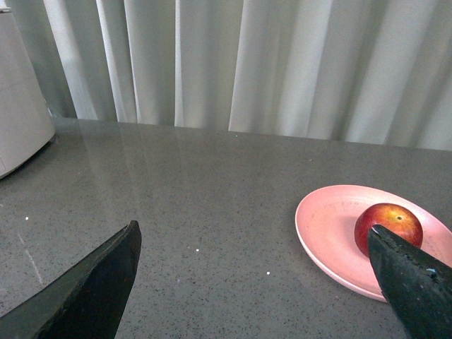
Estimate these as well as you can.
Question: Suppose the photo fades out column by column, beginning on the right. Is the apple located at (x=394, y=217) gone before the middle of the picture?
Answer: Yes

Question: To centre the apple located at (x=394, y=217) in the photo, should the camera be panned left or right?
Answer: Right

